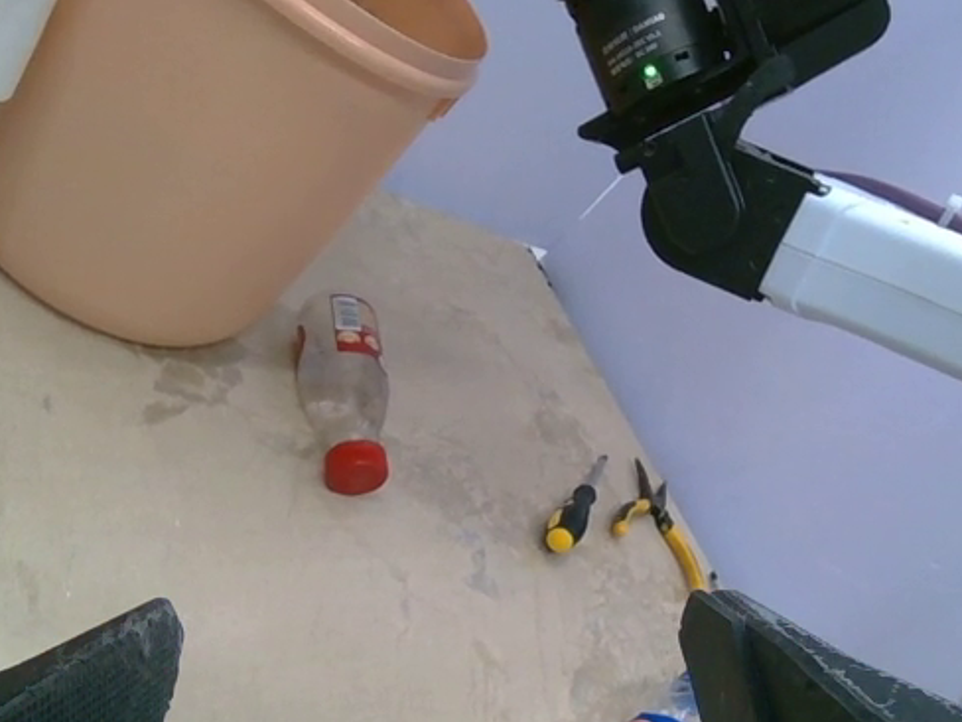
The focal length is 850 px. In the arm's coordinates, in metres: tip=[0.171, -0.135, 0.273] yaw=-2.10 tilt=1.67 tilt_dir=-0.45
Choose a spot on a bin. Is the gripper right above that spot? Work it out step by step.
Bin: pixel (204, 127)
Where the gripper would land: below the picture
Error right in the picture ≈ -0.084 m
Error up in the picture ≈ 0.311 m
Picture right, in the arm's axes = (cos(yaw), sin(yaw)) = (cos(-2.10), sin(-2.10)) = (-0.505, -0.863)
Picture up, in the arm's axes = (-sin(yaw), cos(yaw)) = (0.863, -0.505)
Move = error right × picture right + error up × picture up = -0.084 × (-0.505, -0.863) + 0.311 × (0.863, -0.505) = (0.311, -0.085) m
Goal = tip + move = (0.171, -0.135) + (0.311, -0.085) = (0.482, -0.220) m
Distance to move = √(0.311² + (-0.085)²) = 0.322 m
Lined up (within 0.02 m)? 0.322 ≥ 0.02, so no
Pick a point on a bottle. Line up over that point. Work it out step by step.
Bottle: pixel (342, 371)
Where the gripper would land: below the picture
Error right in the picture ≈ 0.059 m
Error up in the picture ≈ 0.375 m
Picture right, in the arm's axes = (cos(yaw), sin(yaw)) = (cos(-2.10), sin(-2.10)) = (-0.505, -0.863)
Picture up, in the arm's axes = (-sin(yaw), cos(yaw)) = (0.863, -0.505)
Move = error right × picture right + error up × picture up = 0.059 × (-0.505, -0.863) + 0.375 × (0.863, -0.505) = (0.294, -0.240) m
Goal = tip + move = (0.171, -0.135) + (0.294, -0.240) = (0.465, -0.375) m
Distance to move = √(0.294² + (-0.240)²) = 0.380 m
Lined up before the move (within 0.02 m)? 0.380 ≥ 0.02, so no
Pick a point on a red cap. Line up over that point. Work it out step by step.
Red cap: pixel (353, 462)
Where the gripper would land: below the picture
Error right in the picture ≈ 0.086 m
Error up in the picture ≈ 0.313 m
Picture right, in the arm's axes = (cos(yaw), sin(yaw)) = (cos(-2.10), sin(-2.10)) = (-0.505, -0.863)
Picture up, in the arm's axes = (-sin(yaw), cos(yaw)) = (0.863, -0.505)
Move = error right × picture right + error up × picture up = 0.086 × (-0.505, -0.863) + 0.313 × (0.863, -0.505) = (0.227, -0.232) m
Goal = tip + move = (0.171, -0.135) + (0.227, -0.232) = (0.398, -0.367) m
Distance to move = √(0.227² + (-0.232)²) = 0.325 m
Lined up before the move (within 0.02 m)? 0.325 ≥ 0.02, so no
